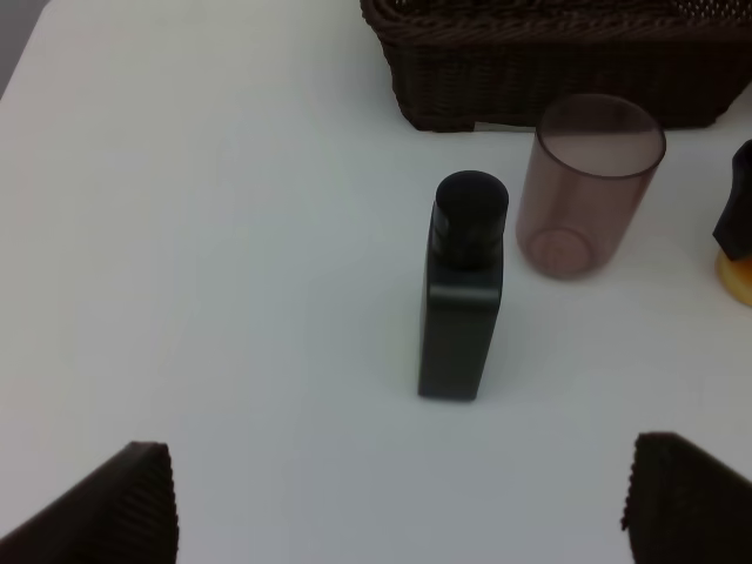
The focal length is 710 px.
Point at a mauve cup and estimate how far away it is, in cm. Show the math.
Pixel: (599, 147)
Edges: (537, 268), (621, 98)
Span in the image = √((621 − 537)² + (268 − 98)²) = 190 px
Real span ≈ 10.6 cm
Distance = focal length × real span / span in the image = 710 × 10.6 / 190 = 39.6 cm
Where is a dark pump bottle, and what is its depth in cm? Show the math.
Pixel: (465, 241)
Edges: (425, 282), (501, 288)
Span in the image = √((501 − 425)² + (288 − 282)²) = 76 px
Real span ≈ 3.4 cm
Distance = focal length × real span / span in the image = 710 × 3.4 / 76 = 31.8 cm
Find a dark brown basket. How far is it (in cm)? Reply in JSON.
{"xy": [471, 61], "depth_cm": 44.5}
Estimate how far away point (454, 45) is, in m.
0.429
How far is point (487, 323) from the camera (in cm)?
32.2
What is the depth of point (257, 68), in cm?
54.9
